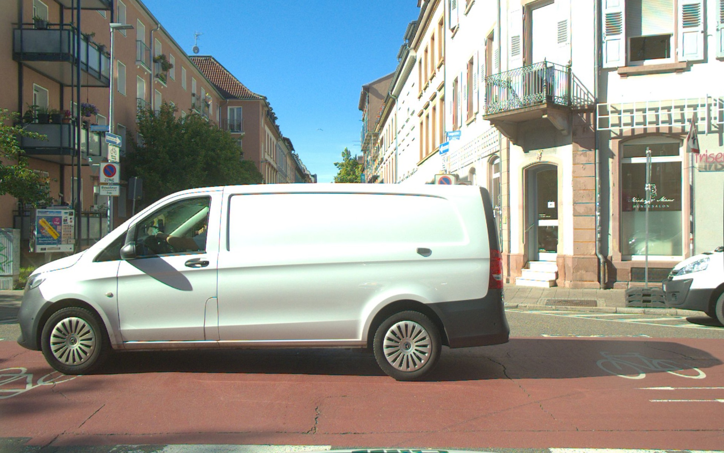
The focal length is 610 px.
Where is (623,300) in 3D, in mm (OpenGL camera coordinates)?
(5318, -1539, -12654)

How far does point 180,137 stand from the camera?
95.5 ft

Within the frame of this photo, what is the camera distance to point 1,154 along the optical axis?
722 inches

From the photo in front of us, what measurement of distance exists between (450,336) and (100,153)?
62.7ft

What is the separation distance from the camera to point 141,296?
6152 mm

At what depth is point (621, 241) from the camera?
1464 centimetres

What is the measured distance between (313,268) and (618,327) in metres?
5.52

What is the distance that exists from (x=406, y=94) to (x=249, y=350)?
3611cm

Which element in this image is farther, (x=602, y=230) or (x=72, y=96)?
(x=72, y=96)

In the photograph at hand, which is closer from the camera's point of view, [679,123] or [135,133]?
[679,123]

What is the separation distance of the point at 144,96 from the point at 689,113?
88.5 ft

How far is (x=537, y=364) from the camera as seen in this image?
6528 millimetres

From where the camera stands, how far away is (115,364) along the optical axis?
6160 mm

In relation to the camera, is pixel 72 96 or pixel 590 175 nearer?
pixel 590 175

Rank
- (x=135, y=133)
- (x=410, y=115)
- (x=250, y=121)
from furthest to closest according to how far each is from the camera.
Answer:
(x=250, y=121), (x=410, y=115), (x=135, y=133)

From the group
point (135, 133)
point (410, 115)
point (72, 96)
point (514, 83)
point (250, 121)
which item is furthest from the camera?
point (250, 121)

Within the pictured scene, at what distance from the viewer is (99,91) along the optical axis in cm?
2618

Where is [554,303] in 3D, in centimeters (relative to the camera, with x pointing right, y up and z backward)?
(383, -157, -1247)

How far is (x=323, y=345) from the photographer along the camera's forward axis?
236 inches

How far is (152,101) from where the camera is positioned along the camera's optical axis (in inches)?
1320

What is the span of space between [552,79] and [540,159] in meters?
2.12

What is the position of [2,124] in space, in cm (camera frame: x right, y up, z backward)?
(-925, 237, -1541)

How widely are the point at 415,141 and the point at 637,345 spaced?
29.5 metres
